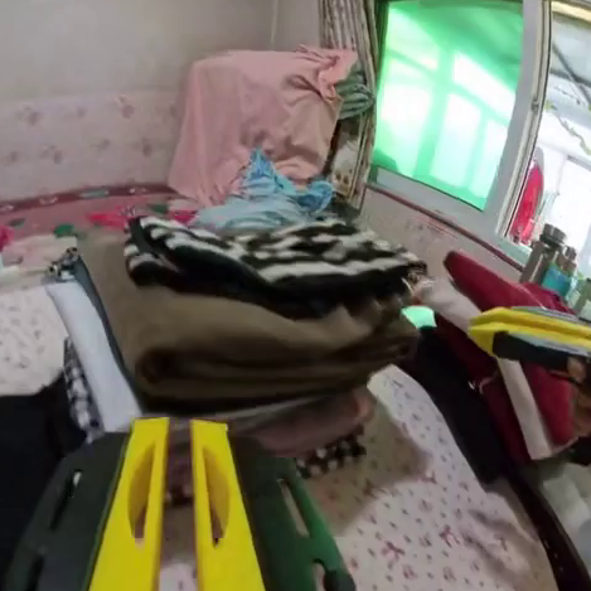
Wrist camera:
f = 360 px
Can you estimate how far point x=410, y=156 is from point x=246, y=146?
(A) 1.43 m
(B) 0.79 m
B

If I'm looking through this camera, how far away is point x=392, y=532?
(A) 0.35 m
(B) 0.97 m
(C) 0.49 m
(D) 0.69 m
A

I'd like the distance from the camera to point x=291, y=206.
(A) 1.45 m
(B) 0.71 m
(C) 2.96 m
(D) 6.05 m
A

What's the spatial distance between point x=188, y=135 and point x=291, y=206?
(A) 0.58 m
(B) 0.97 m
B

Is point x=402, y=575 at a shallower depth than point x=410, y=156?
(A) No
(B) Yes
B

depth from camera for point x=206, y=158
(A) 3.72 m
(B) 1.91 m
B

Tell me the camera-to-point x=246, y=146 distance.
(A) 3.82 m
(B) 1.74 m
B

